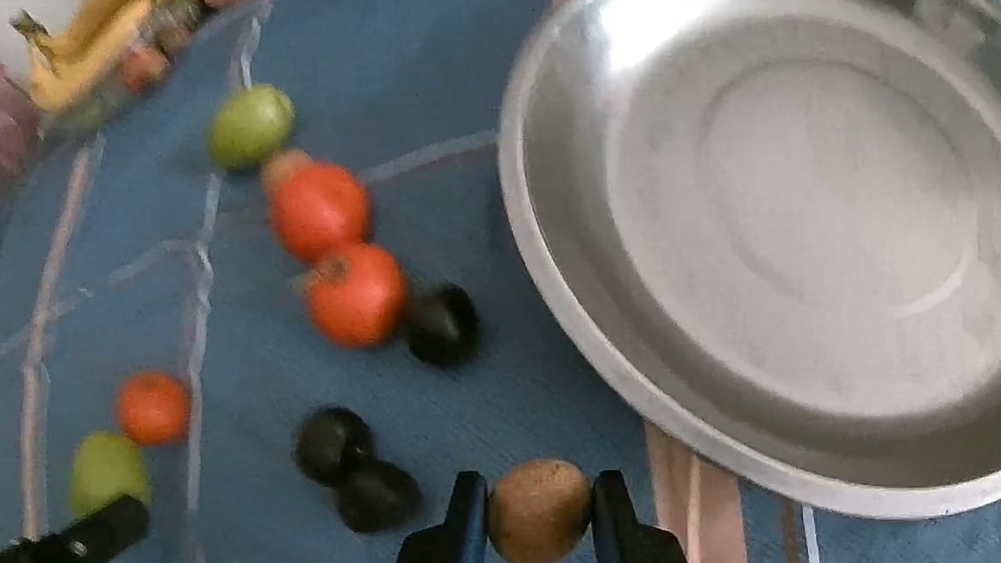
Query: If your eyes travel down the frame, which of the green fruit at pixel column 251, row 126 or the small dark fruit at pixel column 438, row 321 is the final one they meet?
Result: The small dark fruit
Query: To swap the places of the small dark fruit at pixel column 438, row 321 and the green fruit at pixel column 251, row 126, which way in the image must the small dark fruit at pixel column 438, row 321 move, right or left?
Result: Left
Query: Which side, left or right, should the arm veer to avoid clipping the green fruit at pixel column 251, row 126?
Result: Right
